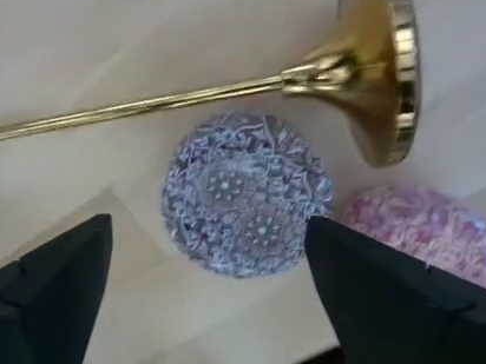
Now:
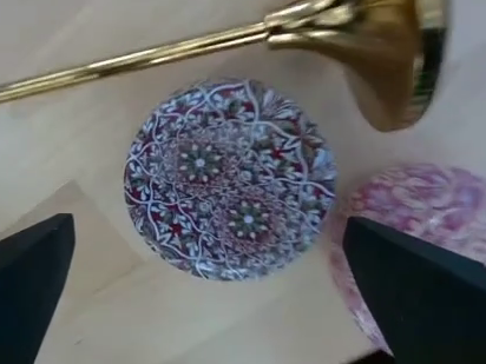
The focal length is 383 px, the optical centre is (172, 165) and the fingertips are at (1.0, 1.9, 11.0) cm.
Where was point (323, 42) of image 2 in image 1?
[327, 95]
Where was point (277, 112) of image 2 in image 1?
[289, 148]
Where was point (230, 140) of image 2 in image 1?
[250, 169]
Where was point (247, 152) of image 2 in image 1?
[263, 178]
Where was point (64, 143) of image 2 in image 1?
[102, 158]
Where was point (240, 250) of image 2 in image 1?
[254, 254]
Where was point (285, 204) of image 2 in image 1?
[292, 219]
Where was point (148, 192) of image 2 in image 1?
[181, 208]
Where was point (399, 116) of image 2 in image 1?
[385, 158]
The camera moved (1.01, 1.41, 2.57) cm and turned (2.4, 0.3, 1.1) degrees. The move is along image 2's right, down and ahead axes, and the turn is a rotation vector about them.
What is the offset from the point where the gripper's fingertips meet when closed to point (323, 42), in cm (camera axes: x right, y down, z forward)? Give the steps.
In image 1: (327, 95)
Lens distortion: small
Corrected for the turn = (327, 95) rotated by (-2.4, -0.3, -1.1) degrees = (322, 109)
Shift in y = 109 − 42 = 67 px
Pixels from centre = 109 − 165 = -56 px
Depth = (focal length × move down − pixels from centre × move ahead) ÷ shift = (383 × 1.41 − (-56) × 2.57) ÷ 67 = (540.03 − (-143.92)) ÷ 67 = 683.95 ÷ 67 = 10.2 cm
Right of the camera = (x − centre x) × depth ÷ focal length = (323 − 172) × 10.2 ÷ 383 = 4.0 cm
Down from the camera = (y − centre y) × depth ÷ focal length = (42 − 165) × 10.2 ÷ 383 = -3.3 cm
Offset = (right, down, depth) − fingertips = (4.0, -3.3, 10.2) − (1.0, 1.9, 11.0) = (3.0, -5.2, -0.8) cm
Would closing now pinch that exact spot? no
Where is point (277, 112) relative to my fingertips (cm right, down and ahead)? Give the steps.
In image 1: (289, 148)
Lens distortion: small
Corrected for the turn = (289, 148) rotated by (-2.4, -0.3, -1.1) degrees = (286, 162)
Shift in y = 162 − 112 = 50 px
Pixels from centre = 162 − 165 = -3 px
Depth = (focal length × move down − pixels from centre × move ahead) ÷ shift = (383 × 1.41 − (-3) × 2.57) ÷ 50 = (540.03 − (-7.71)) ÷ 50 = 547.74 ÷ 50 = 11.0 cm
Right of the camera = (x − centre x) × depth ÷ focal length = (277 − 172) × 11.0 ÷ 383 = 3.0 cm
Down from the camera = (y − centre y) × depth ÷ focal length = (112 − 165) × 11.0 ÷ 383 = -1.5 cm
Offset = (right, down, depth) − fingertips = (3.0, -1.5, 11.0) − (1.0, 1.9, 11.0) = (2.0, -3.4, 0.0) cm
Would closing now pinch that exact spot? no
